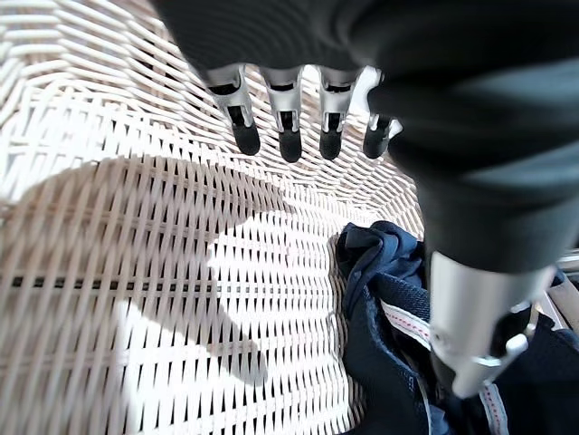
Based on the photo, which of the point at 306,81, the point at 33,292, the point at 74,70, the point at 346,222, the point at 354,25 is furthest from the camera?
the point at 346,222

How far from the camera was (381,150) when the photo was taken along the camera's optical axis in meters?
0.150

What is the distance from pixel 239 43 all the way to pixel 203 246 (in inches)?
3.79

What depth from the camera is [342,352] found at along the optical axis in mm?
178

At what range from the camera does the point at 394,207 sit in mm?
273

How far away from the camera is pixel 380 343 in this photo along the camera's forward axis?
0.494 feet

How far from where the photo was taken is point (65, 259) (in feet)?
0.331

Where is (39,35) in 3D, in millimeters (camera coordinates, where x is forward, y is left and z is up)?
(102, 95, 73)

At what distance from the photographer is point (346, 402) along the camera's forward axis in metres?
0.166

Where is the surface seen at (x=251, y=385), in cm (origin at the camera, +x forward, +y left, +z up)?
(13.2, 2.1, -7.2)

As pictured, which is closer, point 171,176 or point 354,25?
point 354,25

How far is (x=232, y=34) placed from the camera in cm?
6.6

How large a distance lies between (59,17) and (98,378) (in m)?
0.131

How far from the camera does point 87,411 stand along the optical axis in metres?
0.091

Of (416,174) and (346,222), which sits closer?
(416,174)

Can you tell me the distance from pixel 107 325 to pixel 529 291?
0.424 ft

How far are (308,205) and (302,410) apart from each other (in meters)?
0.131
